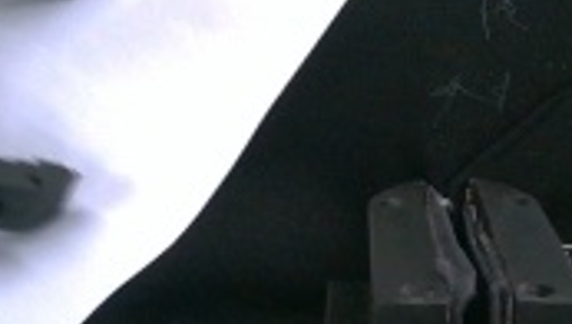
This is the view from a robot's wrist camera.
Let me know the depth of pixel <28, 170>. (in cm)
approx. 20.0 cm
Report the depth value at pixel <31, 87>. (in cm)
approx. 24.7 cm
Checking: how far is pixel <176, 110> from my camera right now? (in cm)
approx. 22.7 cm
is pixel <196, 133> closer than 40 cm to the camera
yes
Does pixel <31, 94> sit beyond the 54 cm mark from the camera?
no
